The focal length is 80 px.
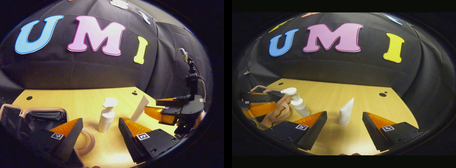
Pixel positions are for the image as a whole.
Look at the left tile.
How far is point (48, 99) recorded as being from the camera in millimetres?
337

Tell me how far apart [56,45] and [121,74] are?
526mm

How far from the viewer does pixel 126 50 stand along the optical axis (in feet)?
1.68

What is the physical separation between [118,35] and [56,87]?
59.8 cm

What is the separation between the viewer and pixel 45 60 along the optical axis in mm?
286

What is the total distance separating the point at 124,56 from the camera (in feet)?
1.75

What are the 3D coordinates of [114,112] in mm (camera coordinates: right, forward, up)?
(8, 212, -98)

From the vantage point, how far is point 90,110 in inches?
14.61

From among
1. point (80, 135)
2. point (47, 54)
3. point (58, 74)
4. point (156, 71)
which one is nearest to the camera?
point (80, 135)

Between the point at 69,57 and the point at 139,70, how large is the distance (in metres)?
0.61

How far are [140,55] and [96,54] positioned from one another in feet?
1.33

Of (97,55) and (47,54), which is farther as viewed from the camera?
(97,55)

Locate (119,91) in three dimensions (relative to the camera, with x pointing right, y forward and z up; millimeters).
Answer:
(64, 654, -70)

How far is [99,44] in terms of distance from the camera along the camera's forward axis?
39.5 centimetres

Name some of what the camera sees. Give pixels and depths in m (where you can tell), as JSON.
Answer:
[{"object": "open suitcase", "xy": [33, 116]}, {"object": "table", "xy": [101, 98], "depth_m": 0.506}, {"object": "pump bottle", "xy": [106, 116], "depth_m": 0.195}]

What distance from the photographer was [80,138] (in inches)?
7.41

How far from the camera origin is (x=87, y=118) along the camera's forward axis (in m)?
0.32

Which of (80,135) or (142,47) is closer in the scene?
(80,135)
